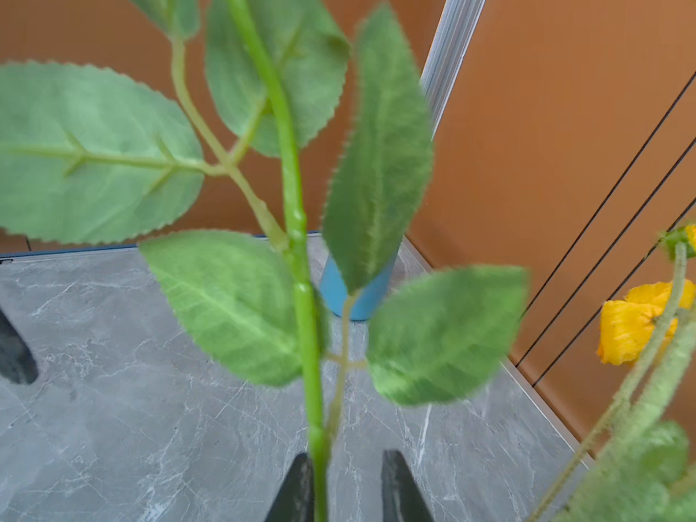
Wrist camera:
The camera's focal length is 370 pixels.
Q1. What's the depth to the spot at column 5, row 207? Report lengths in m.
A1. 0.084 meters.

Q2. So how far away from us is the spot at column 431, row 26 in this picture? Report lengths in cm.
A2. 60.6 centimeters.

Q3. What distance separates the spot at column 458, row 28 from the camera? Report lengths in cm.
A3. 60.3 centimeters.

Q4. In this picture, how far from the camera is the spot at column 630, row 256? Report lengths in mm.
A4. 445 millimeters.

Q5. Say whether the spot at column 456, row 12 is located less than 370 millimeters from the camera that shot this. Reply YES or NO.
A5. NO.

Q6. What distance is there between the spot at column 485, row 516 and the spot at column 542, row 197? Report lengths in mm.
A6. 387 millimeters.

